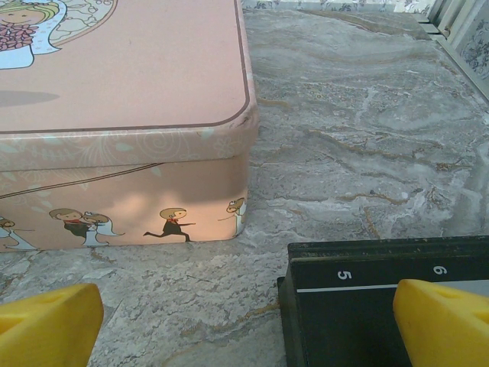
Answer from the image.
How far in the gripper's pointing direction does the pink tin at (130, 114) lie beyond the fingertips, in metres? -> 0.035 metres
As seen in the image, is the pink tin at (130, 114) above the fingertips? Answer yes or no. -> yes
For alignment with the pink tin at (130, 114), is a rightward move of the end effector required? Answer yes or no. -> no
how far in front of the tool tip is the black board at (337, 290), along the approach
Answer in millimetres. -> 16 millimetres
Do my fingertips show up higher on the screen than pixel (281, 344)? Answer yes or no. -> yes
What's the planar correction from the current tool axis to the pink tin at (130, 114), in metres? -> left: 0.041 metres / up: 0.050 metres
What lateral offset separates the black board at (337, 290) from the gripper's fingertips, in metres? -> right: 0.034 metres
